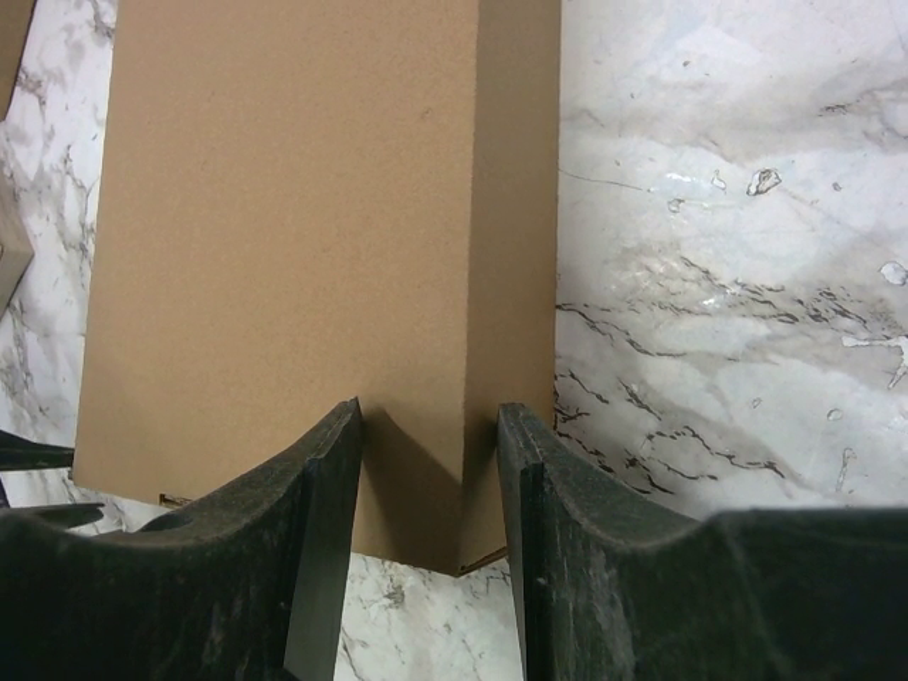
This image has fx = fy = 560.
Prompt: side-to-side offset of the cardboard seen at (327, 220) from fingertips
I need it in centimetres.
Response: left 3.0cm

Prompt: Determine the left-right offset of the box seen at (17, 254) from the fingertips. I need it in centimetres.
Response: left 30.8cm

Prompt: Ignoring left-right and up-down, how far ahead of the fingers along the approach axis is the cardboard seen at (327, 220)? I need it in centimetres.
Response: 5.1cm

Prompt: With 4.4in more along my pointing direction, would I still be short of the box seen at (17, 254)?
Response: yes

